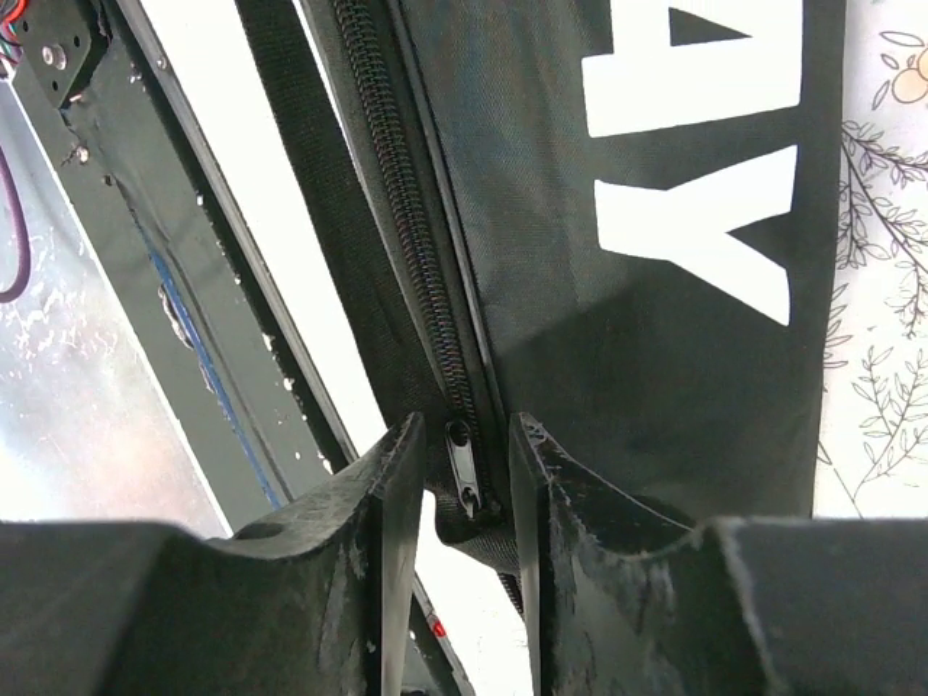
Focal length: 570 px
Seen from the camera, does reaching the white logo at (653, 86) from its right put the hand between the zipper at (400, 177) and the white logo at (653, 86)? -> no
To carry something from the zipper at (400, 177) over to the white logo at (653, 86), which direction in the camera image does the arm travel, right or left? -> right
